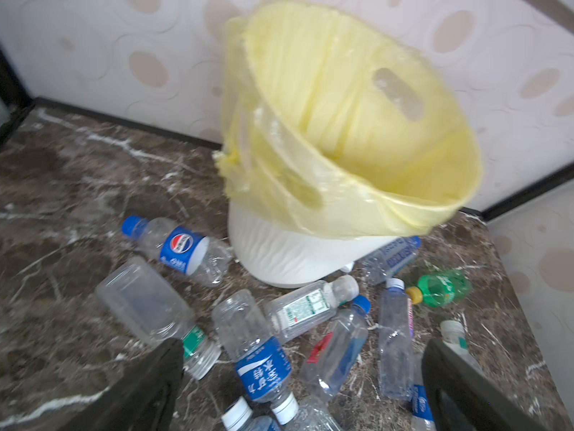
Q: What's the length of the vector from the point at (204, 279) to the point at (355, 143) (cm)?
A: approximately 31.6 cm
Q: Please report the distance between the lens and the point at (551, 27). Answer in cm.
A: approximately 34.7 cm
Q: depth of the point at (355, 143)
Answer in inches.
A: approximately 16.1 in
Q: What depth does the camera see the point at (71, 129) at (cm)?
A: approximately 43.6 cm
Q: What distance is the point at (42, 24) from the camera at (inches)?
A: approximately 14.8 in
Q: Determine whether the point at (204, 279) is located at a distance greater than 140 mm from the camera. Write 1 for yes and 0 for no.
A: 1
